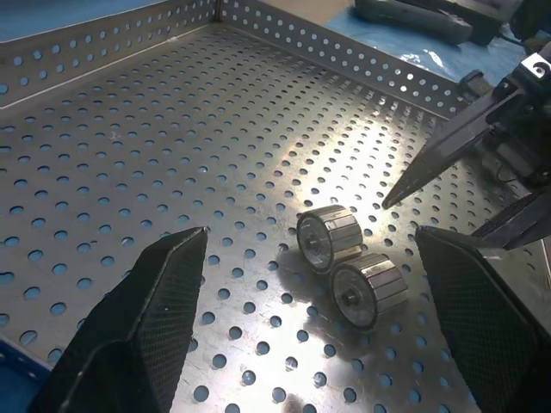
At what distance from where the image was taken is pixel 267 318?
0.17 meters

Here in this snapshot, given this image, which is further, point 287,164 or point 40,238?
point 287,164

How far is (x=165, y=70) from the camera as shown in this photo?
306 millimetres

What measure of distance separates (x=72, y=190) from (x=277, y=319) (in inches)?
5.31

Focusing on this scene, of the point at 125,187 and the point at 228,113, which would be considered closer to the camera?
the point at 125,187

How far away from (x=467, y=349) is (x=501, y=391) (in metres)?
0.01

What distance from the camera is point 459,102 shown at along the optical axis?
0.36m

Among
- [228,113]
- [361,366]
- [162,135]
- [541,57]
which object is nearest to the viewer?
[541,57]

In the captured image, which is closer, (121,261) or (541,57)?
(541,57)

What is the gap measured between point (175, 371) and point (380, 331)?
0.430ft

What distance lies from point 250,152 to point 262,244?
83 millimetres

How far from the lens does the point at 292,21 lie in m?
0.39

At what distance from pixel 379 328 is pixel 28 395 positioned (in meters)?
0.16

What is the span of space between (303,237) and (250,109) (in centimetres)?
14.7

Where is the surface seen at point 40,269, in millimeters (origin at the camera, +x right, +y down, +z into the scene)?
(-108, 28, 153)

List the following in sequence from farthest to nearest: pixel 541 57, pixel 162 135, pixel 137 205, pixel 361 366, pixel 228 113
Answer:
pixel 228 113
pixel 162 135
pixel 137 205
pixel 361 366
pixel 541 57

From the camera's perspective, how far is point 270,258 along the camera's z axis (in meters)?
0.19

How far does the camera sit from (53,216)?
174mm

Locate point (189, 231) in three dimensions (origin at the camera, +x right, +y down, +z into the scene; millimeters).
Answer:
(-24, 7, 95)

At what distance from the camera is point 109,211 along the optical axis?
185mm

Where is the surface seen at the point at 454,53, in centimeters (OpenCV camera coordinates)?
(29.3, -25.3, 54.1)

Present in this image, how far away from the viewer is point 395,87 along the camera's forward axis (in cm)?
37.9

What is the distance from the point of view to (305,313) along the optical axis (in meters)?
0.17
